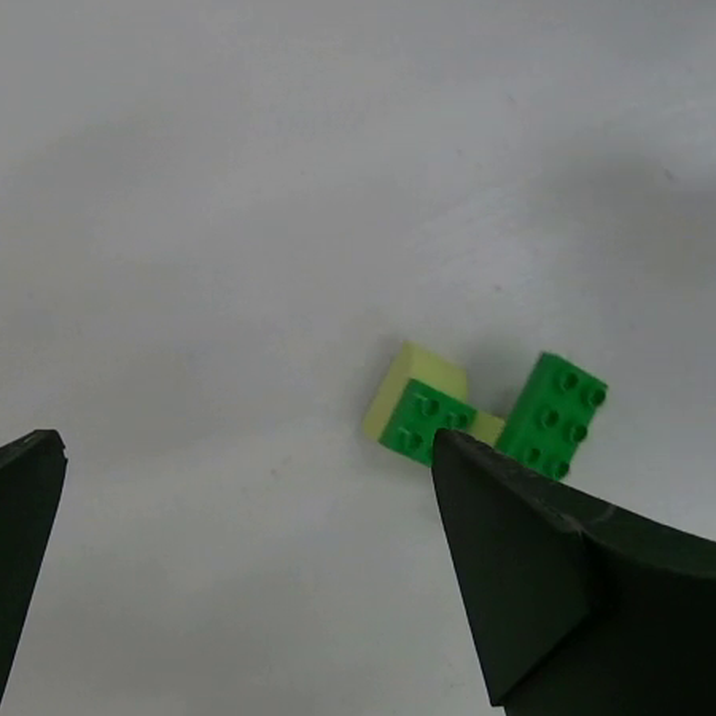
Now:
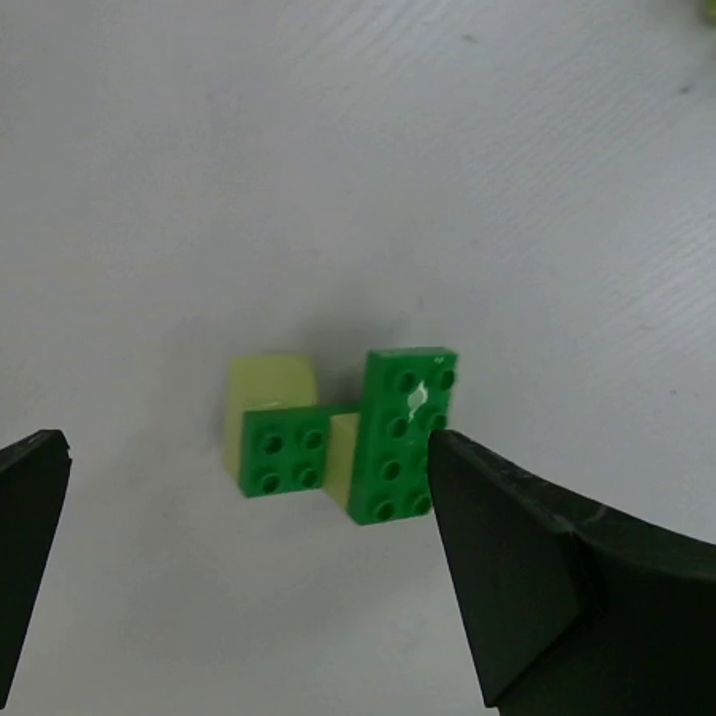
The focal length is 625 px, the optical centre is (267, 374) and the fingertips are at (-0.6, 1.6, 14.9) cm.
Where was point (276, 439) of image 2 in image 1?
[434, 403]
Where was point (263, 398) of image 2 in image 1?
[424, 377]
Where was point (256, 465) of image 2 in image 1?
[408, 421]
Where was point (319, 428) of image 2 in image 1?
[466, 413]
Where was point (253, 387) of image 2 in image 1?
[417, 367]
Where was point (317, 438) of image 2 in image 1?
[463, 420]
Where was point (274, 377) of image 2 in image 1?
[435, 368]
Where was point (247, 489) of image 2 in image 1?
[392, 443]
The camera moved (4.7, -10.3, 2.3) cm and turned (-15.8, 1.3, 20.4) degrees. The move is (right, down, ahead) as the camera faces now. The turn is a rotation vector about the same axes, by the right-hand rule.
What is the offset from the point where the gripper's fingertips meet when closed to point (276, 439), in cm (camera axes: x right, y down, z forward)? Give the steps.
Match in image 1: (434, 403)
Lens distortion: small
With the camera's turn undone = (434, 403) rotated by (15.8, -1.3, -20.4) degrees = (394, 172)
Disparity in y = 172 − 439 = -267 px
Pixels from centre = 172 − 374 = -202 px
Depth = (focal length × move down − pixels from centre × move ahead) ÷ disparity = (625 × (-10.3) − (-202) × 2.3) ÷ (-267) = (-6437.5 − (-464.6)) ÷ (-267) = -5972.9 ÷ (-267) = 22.4 cm
Right of the camera = (x − centre x) × depth ÷ focal length = (276 − 267) × 22.4 ÷ 625 = 0.3 cm
Down from the camera = (y − centre y) × depth ÷ focal length = (439 − 374) × 22.4 ÷ 625 = 2.3 cm
Offset = (right, down, depth) − fingertips = (0.3, 2.3, 22.4) − (-0.6, 1.6, 14.9) = (0.9, 0.7, 7.5) cm
Would the fingertips close on that exact spot? no
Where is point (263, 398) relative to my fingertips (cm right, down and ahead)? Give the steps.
Match in image 1: (424, 377)
Lens distortion: small
With the camera's turn undone = (424, 377) rotated by (15.8, -1.3, -20.4) degrees = (376, 148)
Disparity in y = 148 − 398 = -250 px
Pixels from centre = 148 − 374 = -226 px
Depth = (focal length × move down − pixels from centre × move ahead) ÷ disparity = (625 × (-10.3) − (-226) × 2.3) ÷ (-250) = (-6437.5 − (-519.8)) ÷ (-250) = -5917.7 ÷ (-250) = 23.7 cm
Right of the camera = (x − centre x) × depth ÷ focal length = (263 − 267) × 23.7 ÷ 625 = -0.2 cm
Down from the camera = (y − centre y) × depth ÷ focal length = (398 − 374) × 23.7 ÷ 625 = 0.9 cm
Offset = (right, down, depth) − fingertips = (-0.2, 0.9, 23.7) − (-0.6, 1.6, 14.9) = (0.4, -0.7, 8.8) cm
Would the fingertips close on that exact spot? no
